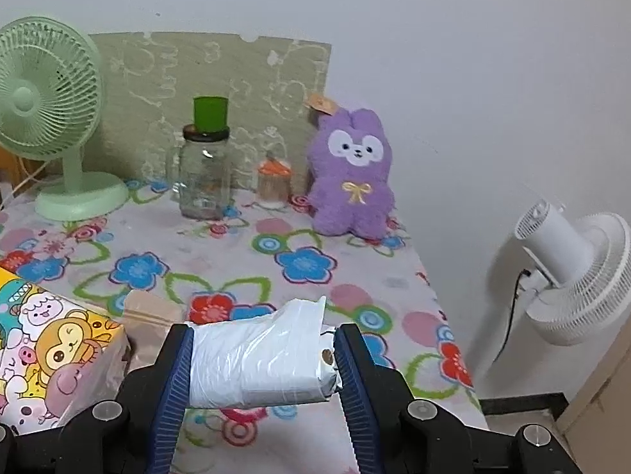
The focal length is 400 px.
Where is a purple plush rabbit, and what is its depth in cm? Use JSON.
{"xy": [350, 153], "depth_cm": 58.9}
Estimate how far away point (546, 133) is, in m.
0.631
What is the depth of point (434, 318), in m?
0.443
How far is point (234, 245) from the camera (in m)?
0.550
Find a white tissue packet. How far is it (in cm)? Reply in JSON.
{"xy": [275, 358], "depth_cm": 10.2}
